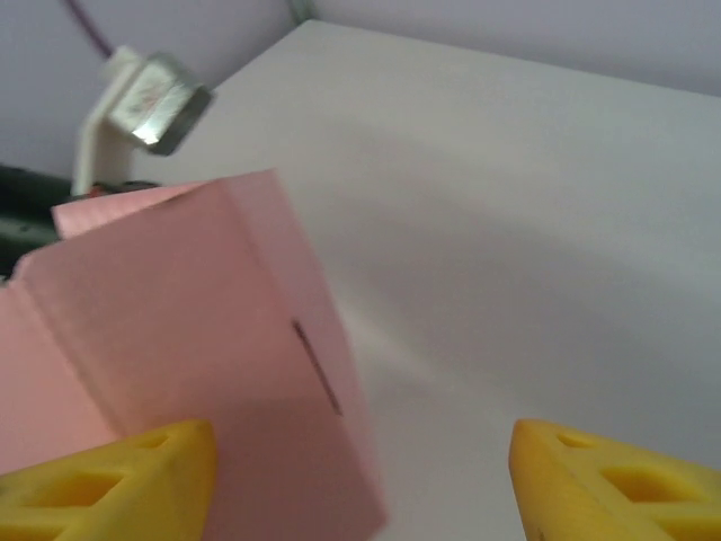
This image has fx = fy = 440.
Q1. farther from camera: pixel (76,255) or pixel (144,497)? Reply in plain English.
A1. My answer is pixel (76,255).

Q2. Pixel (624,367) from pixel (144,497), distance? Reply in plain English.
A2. 0.33 m or so.

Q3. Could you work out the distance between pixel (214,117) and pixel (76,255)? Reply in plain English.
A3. Close to 0.66 m.

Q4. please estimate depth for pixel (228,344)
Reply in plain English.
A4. Around 0.10 m.

